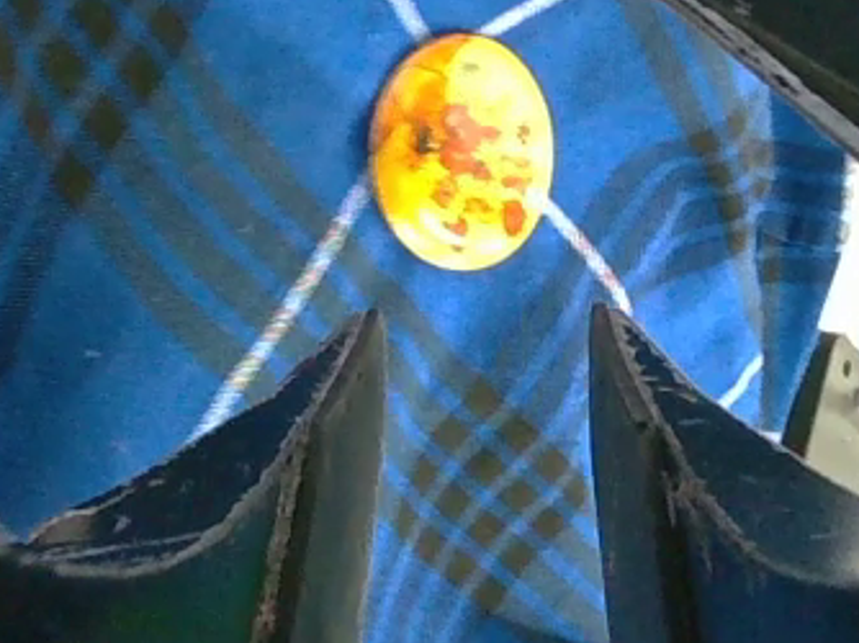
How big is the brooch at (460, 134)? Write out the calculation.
Real size ≈ 4.4 cm
Edge pixels: (460, 32), (460, 271)
Size in pixels = 271 − 32 = 239 px
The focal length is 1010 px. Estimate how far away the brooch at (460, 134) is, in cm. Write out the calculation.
Distance from the camera = focal length × real size / size in pixels = 1010 × 4.4 / 239 = 18.6 cm
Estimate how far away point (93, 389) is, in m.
0.131
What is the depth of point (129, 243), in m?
0.135
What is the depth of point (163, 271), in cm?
14.1
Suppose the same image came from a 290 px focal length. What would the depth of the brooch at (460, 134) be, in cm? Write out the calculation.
Distance from the camera = focal length × real size / size in pixels = 290 × 4.4 / 239 = 5.3 cm
